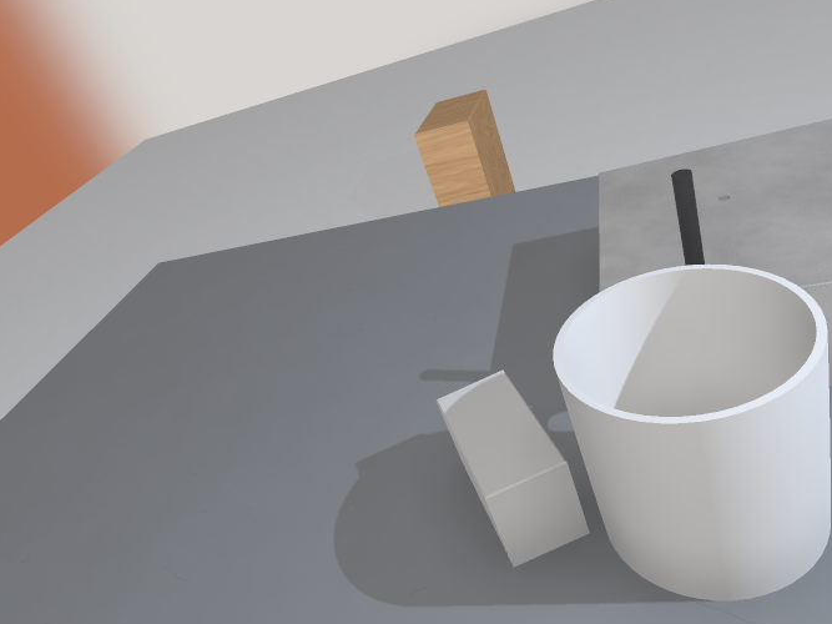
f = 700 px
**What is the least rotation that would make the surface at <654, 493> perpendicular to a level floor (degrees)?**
1

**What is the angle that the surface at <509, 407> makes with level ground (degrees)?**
0

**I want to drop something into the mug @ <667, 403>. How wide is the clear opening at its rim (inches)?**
4

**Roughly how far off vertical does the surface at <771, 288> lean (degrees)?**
1

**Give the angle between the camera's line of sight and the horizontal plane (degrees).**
30

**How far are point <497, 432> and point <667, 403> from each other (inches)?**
3

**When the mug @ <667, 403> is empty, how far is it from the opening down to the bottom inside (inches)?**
4

